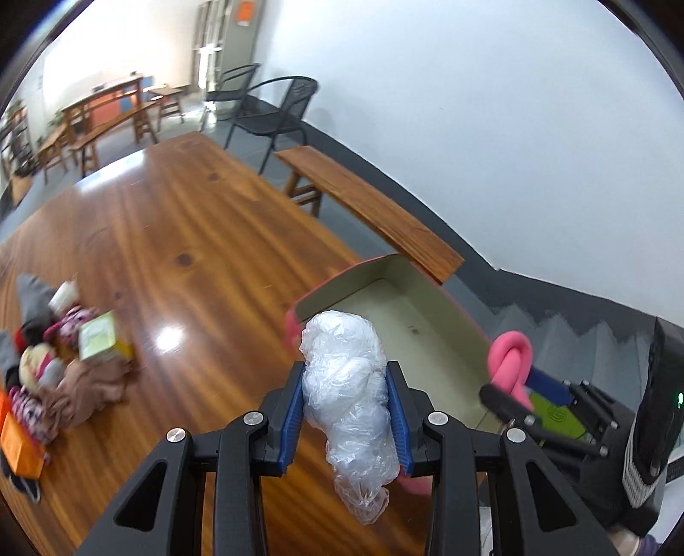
Prompt: Tell me the distance between the camera and the spot at pixel (484, 424). [cm] Digits only.
Response: 27.4

Prompt: Tell me the distance between the camera and the spot at pixel (311, 282). [cm] Digits only.
Response: 34.8

Prompt: Tell me the distance between the camera and the spot at pixel (365, 324). [cm] Digits only.
Response: 10.8

